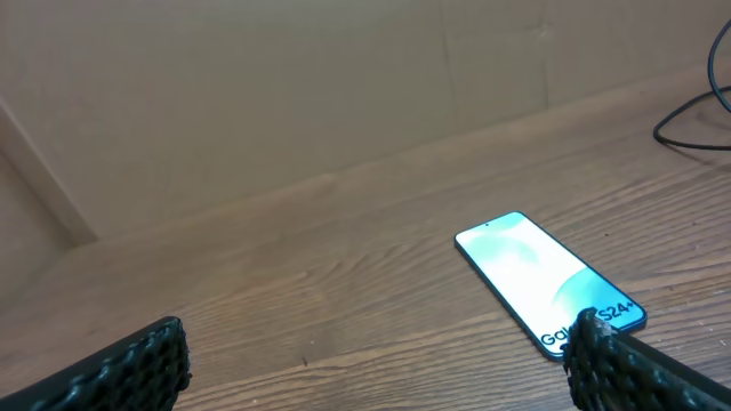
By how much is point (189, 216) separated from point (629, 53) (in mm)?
766

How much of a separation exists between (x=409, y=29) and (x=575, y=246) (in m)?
0.379

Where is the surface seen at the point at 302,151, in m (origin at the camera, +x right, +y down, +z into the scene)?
(-0.106, -0.090, 0.608)

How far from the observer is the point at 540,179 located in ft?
1.421

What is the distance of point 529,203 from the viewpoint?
0.399 meters

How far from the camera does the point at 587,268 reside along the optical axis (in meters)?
0.292

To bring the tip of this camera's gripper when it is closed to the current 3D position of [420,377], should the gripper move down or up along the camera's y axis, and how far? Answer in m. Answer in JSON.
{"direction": "down", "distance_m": 0.089}

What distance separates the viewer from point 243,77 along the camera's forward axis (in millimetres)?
550

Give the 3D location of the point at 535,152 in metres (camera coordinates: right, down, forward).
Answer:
(0.222, -0.071, 0.489)

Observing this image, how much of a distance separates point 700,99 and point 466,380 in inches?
20.01

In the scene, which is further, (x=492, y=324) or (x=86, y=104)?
(x=86, y=104)

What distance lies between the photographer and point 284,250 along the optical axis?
45.9 centimetres

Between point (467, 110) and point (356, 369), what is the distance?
0.452 meters

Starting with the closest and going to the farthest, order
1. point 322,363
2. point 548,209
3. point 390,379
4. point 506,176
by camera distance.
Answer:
point 390,379 → point 322,363 → point 548,209 → point 506,176

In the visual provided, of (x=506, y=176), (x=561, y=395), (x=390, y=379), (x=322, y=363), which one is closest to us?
(x=561, y=395)

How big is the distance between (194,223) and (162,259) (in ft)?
0.308

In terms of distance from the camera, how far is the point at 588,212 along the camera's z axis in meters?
0.360

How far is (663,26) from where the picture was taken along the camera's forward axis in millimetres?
559

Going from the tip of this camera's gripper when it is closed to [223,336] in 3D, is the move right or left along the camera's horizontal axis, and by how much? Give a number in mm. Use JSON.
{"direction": "left", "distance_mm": 138}

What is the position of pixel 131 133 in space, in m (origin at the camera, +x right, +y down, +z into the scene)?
(-0.367, -0.114, 0.575)

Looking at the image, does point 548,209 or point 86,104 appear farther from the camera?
point 86,104

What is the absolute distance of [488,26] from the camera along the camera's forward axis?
0.542 meters

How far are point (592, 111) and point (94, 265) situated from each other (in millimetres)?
799

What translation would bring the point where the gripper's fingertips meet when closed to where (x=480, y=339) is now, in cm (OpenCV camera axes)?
(8.6, 6.6, 18.1)

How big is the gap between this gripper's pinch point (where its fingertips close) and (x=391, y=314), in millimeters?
236

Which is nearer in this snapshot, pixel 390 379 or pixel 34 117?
pixel 390 379

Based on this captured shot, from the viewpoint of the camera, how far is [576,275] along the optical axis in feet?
0.952
